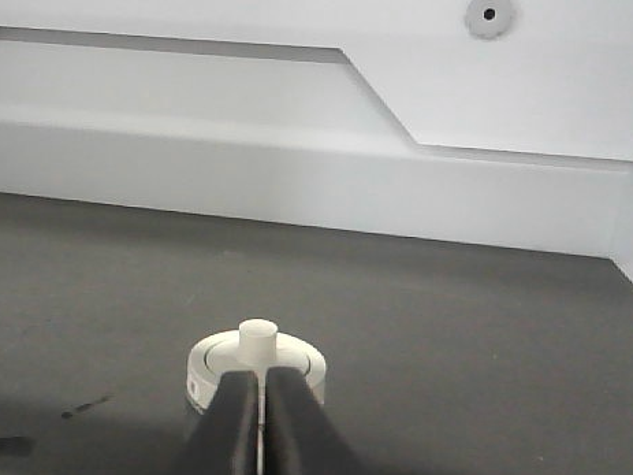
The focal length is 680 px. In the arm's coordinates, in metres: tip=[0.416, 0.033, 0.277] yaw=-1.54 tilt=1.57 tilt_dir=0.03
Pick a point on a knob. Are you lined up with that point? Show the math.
Knob: at (257, 338)
Going straight down, the gripper lands: below the image
Offset right in the image ~ 0.010 m
Offset up in the image ~ 0.239 m
Image right, in the arm's axes = (cos(yaw), sin(yaw)) = (cos(-1.54), sin(-1.54)) = (0.031, -1.000)
Image up, in the arm's axes = (-sin(yaw), cos(yaw)) = (1.000, 0.031)
Move = offset right * image right + offset up * image up = 0.010 * (0.031, -1.000) + 0.239 * (1.000, 0.031) = (0.239, -0.003) m
Target = tip + move = (0.416, 0.033) + (0.239, -0.003) = (0.655, 0.030) m
Length of the move = sqrt(0.239**2 + (-0.003)**2) = 0.239 m
Lined up (within 0.02 m)? 0.239 >= 0.02, so no
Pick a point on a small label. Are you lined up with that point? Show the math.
Small label: at (194, 388)
Going straight down, the gripper lands: below the image
Offset right in the image ~ -0.023 m
Offset up in the image ~ 0.227 m
Image right, in the arm's axes = (cos(yaw), sin(yaw)) = (cos(-1.54), sin(-1.54)) = (0.031, -1.000)
Image up, in the arm's axes = (-sin(yaw), cos(yaw)) = (1.000, 0.031)
Move = offset right * image right + offset up * image up = -0.023 * (0.031, -1.000) + 0.227 * (1.000, 0.031) = (0.226, 0.030) m
Target = tip + move = (0.416, 0.033) + (0.226, 0.030) = (0.642, 0.063) m
Length of the move = sqrt(0.226**2 + 0.030**2) = 0.228 m
Lined up (within 0.02 m)? 0.228 >= 0.02, so no
